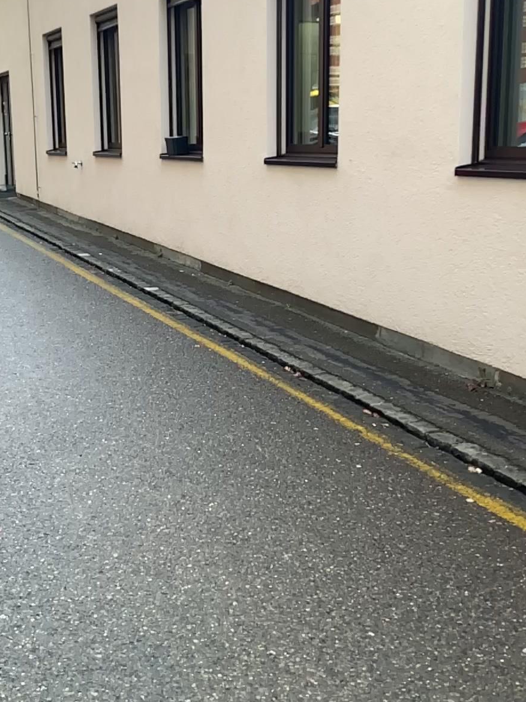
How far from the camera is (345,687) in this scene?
2.71m

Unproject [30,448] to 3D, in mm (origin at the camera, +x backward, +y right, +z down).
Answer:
(-4430, -1076, 454)

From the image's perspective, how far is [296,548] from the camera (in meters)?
3.58

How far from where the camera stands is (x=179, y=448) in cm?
457

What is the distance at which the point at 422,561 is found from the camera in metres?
3.52

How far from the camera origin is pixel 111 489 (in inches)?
159

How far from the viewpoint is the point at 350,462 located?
14.8 feet

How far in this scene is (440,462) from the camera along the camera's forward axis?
179 inches

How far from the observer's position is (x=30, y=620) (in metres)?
2.97

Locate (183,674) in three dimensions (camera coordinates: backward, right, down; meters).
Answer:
(-2.73, -0.22, 0.90)

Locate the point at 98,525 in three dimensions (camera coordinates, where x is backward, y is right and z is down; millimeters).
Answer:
(-3670, -629, 664)

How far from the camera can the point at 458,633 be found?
3.03 meters
